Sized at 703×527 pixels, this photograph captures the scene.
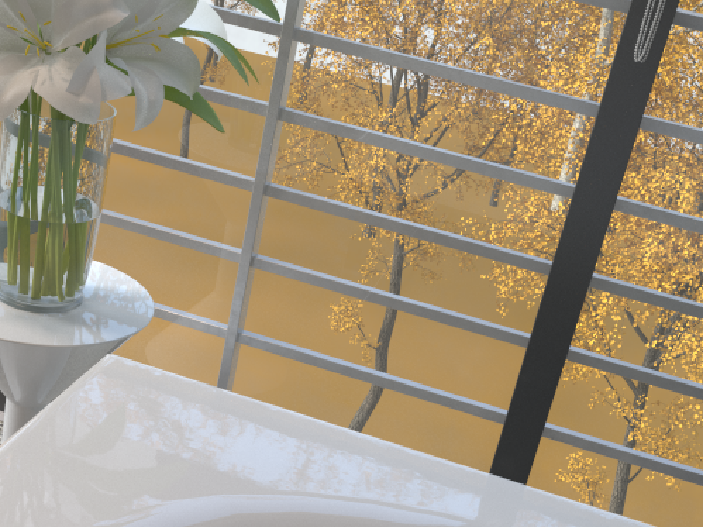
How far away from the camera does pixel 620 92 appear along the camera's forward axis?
71.2 inches

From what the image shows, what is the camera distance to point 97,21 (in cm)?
134

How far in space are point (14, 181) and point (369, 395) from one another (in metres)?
60.4

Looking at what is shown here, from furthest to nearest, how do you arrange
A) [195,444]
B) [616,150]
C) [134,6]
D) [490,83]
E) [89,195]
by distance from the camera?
[490,83] → [616,150] → [89,195] → [134,6] → [195,444]

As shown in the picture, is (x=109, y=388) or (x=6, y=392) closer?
(x=109, y=388)

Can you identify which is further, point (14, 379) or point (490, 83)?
point (490, 83)

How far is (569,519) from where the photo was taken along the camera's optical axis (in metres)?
1.34

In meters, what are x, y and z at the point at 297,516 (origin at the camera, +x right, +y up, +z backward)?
(-0.05, -0.25, -1.24)

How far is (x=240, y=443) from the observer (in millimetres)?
1346

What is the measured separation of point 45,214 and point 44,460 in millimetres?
405

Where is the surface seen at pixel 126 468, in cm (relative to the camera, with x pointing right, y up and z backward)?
(-23, -21, -125)

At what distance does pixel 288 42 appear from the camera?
5421 mm

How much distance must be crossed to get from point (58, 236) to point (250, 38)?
229 centimetres

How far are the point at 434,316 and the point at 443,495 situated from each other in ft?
12.5

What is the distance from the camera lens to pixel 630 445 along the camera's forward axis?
36.1 m

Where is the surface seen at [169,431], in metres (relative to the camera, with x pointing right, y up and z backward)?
(-0.20, -0.18, -1.34)

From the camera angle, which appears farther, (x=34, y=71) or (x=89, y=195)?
(x=89, y=195)

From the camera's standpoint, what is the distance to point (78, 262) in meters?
1.59

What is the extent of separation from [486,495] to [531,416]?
0.65 m

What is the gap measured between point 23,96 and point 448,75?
4.04 meters

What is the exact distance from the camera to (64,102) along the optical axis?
1355 mm

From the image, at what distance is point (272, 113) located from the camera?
221 inches

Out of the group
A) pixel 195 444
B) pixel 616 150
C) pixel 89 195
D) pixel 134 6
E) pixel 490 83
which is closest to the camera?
pixel 195 444
